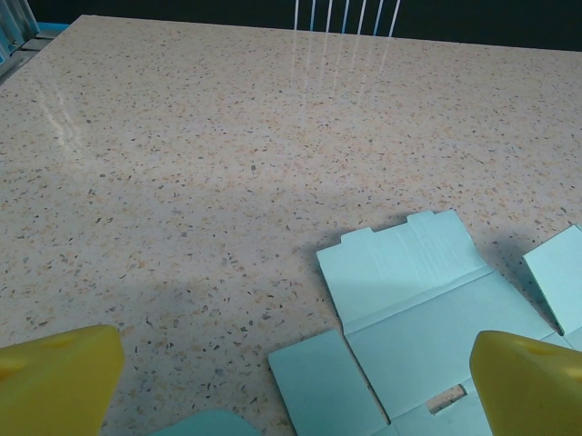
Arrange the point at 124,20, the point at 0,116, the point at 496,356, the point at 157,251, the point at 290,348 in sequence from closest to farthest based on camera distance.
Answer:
the point at 496,356
the point at 290,348
the point at 157,251
the point at 0,116
the point at 124,20

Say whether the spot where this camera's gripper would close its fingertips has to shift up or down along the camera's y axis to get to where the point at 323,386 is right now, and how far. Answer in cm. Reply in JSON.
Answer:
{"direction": "down", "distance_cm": 3.9}

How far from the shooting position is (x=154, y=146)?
0.25 metres

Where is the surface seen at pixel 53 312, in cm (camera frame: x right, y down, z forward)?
(-11.4, 4.5, 16.8)

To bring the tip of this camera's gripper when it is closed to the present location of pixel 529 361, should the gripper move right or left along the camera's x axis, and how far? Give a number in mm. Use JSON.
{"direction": "right", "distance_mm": 47}

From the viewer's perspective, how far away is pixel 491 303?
18.5cm

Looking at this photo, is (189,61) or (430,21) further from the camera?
(430,21)

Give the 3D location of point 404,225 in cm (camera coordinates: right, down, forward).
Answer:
(6.4, 0.5, 19.9)

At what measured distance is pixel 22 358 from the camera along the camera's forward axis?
72mm

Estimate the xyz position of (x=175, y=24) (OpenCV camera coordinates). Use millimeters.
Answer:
(-131, -219, 398)

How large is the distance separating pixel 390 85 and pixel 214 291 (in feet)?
0.85

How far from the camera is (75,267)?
0.608 ft

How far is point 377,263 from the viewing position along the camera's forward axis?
0.19 meters

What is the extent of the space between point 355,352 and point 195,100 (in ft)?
0.78

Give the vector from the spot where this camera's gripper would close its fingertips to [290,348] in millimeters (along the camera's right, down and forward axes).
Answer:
(-1, 26, 70)

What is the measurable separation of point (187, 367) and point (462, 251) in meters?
0.16

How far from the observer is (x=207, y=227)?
0.21 meters

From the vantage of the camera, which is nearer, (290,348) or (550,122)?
(290,348)

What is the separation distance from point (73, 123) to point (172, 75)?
9.8cm

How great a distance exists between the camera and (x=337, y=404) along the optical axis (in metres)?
0.15

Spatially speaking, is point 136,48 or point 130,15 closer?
point 136,48

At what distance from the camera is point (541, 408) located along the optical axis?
6.8 centimetres

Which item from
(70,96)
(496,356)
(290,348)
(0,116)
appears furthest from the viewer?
(70,96)

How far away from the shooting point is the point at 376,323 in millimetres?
174

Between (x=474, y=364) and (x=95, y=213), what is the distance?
20.7 cm

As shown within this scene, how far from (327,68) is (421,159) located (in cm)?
14.8

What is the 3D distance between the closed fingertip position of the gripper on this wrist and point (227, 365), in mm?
78
